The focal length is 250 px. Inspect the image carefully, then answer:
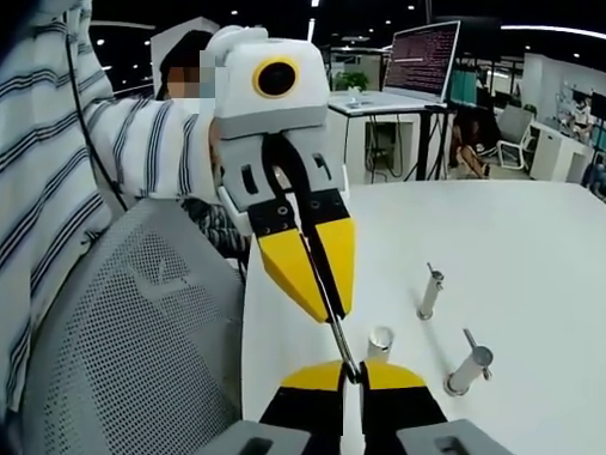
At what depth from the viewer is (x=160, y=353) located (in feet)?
0.61

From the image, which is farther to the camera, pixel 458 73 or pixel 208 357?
pixel 458 73

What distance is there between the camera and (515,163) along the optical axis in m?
1.61

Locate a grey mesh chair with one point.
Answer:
(146,340)

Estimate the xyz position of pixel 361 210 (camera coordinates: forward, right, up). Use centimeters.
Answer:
(44.9, 10.5, 3.2)

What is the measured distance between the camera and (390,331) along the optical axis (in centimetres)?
17.2

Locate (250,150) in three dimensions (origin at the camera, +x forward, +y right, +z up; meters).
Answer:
(0.156, -0.035, 0.050)

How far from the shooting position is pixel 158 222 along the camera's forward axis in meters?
0.25

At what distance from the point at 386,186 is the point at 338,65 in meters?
5.03

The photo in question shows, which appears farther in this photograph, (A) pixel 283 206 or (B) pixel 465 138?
(B) pixel 465 138

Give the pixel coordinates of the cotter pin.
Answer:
(342, 338)

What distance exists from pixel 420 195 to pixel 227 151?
431 mm

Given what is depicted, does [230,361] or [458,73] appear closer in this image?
[230,361]

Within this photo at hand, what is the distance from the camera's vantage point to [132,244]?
8.26 inches

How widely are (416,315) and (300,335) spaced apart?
13.0cm

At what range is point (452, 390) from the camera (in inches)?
6.43

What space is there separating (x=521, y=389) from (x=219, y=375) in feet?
1.05

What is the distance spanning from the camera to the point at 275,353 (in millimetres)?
235

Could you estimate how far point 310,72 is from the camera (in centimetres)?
13.4
